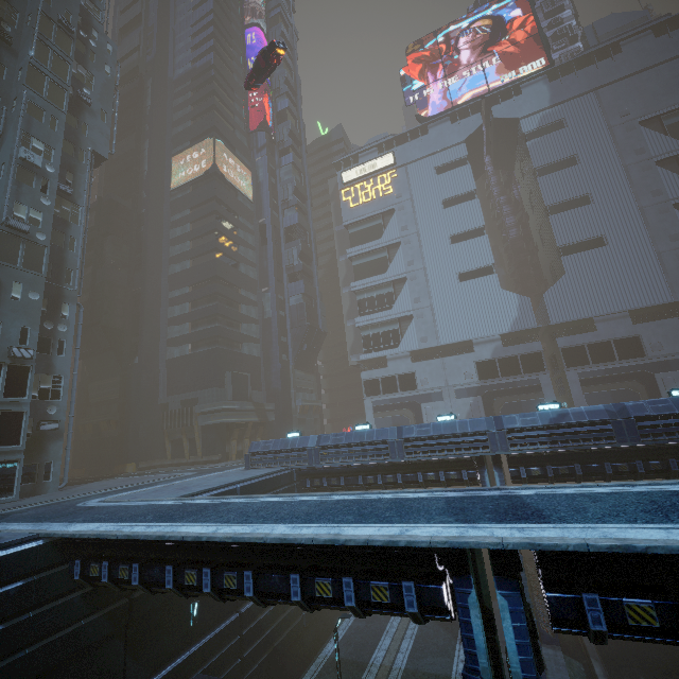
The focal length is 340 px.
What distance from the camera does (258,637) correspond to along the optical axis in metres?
18.3

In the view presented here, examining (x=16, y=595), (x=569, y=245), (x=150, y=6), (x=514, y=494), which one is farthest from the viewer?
(x=150, y=6)

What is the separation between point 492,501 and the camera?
8758 mm

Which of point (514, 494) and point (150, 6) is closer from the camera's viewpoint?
point (514, 494)

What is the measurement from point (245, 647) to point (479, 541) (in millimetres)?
17755

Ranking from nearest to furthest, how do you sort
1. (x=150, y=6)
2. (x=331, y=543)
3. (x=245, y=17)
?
1. (x=331, y=543)
2. (x=150, y=6)
3. (x=245, y=17)

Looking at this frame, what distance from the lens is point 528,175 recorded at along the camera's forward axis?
50.2 m

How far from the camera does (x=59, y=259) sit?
89.8 ft

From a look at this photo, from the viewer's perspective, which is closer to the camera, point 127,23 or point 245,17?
point 127,23

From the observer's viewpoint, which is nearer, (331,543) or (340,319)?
(331,543)

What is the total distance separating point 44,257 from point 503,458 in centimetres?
7841

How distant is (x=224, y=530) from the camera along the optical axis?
880cm

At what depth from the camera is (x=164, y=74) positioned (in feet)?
183

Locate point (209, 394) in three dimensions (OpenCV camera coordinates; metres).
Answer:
(-15.13, 6.36, 39.53)

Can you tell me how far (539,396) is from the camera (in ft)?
135

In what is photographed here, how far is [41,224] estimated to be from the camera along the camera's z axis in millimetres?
25312

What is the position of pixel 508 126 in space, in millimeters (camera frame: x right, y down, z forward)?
(25389, -31916, 50938)

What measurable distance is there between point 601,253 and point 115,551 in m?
52.5

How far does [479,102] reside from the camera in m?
51.8

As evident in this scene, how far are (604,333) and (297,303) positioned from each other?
130ft

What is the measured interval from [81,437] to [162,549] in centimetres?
4376

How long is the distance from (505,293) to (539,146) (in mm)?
21260

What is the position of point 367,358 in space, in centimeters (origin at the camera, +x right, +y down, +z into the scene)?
(418, 276, 5050)
